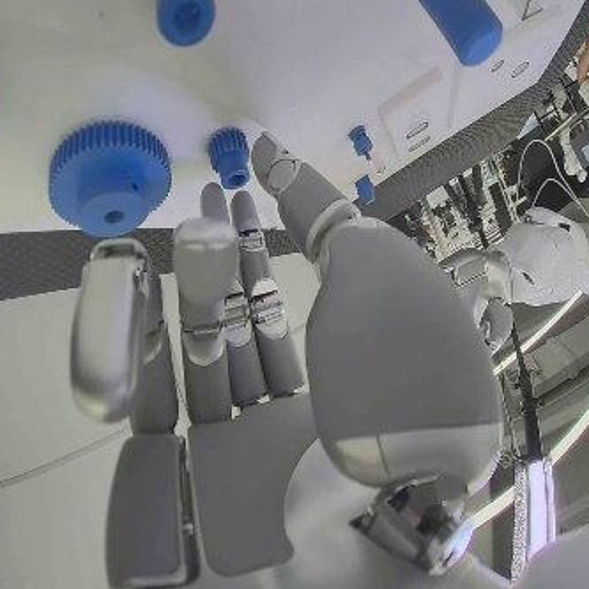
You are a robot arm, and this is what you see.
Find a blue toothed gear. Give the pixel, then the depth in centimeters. (107, 175), 7.8 cm
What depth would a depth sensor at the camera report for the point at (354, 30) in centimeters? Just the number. 7.5
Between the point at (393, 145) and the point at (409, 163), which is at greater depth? point at (409, 163)
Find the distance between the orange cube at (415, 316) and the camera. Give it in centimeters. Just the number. Not visible.
